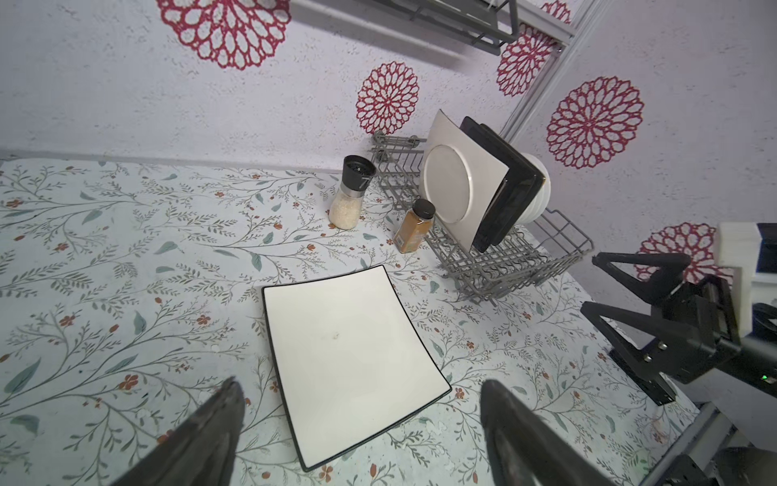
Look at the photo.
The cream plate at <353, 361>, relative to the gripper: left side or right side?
left
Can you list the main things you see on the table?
Wire rack with plates, two jars, white square board
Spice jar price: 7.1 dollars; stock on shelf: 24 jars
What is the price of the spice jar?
7.1 dollars
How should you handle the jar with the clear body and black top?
Grip it gently around its body and keep it upright so the contents don't spill.
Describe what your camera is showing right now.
A table with a leafy floral pattern holds a white square with dark edges, two small jars and a wire rack of plates, with red lacy round decorations on the wall behind and a black robot gripper at the right.
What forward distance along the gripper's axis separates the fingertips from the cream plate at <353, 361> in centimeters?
21.2
